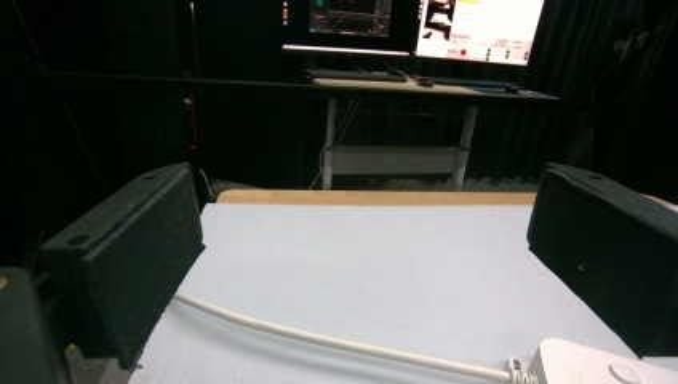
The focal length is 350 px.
Query: Less than 30 cm from the camera: is that where the strip located at (603,365) is?
Result: Yes.
Query: As seen in the photo, which lies farther from the camera: the spot at pixel (101,186) or the spot at pixel (152,77)?
Result: The spot at pixel (101,186).
Query: Work out how far the spot at pixel (392,228) is from the camera's viewpoint.
Result: 43.3 cm.
Query: Distance of the spot at pixel (512,37) from the lens?
Result: 175.1 cm.
Query: From this vantage point, how far off is the spot at pixel (653,108)?
Result: 127.1 cm.
Query: distance from camera to the spot at pixel (120,39)?
Result: 114.8 cm.
